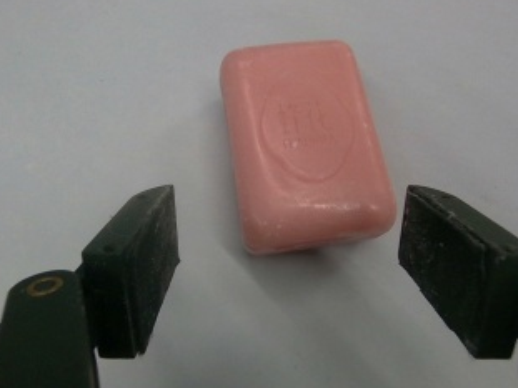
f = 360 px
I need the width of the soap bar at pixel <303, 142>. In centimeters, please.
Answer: Just about 4.9 centimeters.
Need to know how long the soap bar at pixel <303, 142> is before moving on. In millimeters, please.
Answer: Maybe 74 millimeters.
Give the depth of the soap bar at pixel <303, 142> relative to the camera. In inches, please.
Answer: The soap bar at pixel <303, 142> sits about 4.8 inches away.
